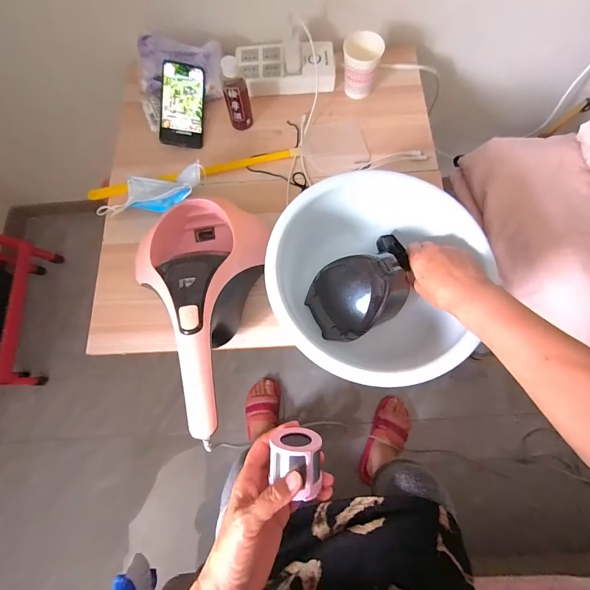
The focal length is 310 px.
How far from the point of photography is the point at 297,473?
292 millimetres

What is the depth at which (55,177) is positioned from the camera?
119.0 cm

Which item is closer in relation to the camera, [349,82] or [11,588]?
[349,82]

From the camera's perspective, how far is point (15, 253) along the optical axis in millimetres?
1049

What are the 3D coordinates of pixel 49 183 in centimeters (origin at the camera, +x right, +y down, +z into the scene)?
(-94.5, -42.8, 120.7)

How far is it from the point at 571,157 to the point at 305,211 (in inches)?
24.12

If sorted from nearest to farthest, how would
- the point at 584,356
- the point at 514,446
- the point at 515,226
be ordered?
the point at 584,356 < the point at 515,226 < the point at 514,446

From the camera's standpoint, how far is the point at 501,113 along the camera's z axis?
812 mm

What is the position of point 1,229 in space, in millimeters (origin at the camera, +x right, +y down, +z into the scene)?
(-1122, -249, 1199)

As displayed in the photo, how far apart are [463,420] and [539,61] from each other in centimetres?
99.4

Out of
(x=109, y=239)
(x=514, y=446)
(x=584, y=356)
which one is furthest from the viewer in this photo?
(x=514, y=446)

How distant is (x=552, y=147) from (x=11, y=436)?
5.795 ft

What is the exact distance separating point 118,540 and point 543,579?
1.124m

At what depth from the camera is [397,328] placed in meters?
0.484

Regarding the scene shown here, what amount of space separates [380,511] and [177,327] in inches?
16.41

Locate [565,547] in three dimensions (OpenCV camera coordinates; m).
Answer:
(0.685, 0.639, 0.796)

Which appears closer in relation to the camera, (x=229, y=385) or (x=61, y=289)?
(x=229, y=385)

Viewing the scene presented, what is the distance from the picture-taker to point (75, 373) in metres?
1.138

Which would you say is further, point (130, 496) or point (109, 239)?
point (130, 496)

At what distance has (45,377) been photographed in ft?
3.659

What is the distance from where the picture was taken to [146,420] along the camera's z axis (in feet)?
3.569

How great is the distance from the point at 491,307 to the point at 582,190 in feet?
1.719

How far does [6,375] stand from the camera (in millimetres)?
995
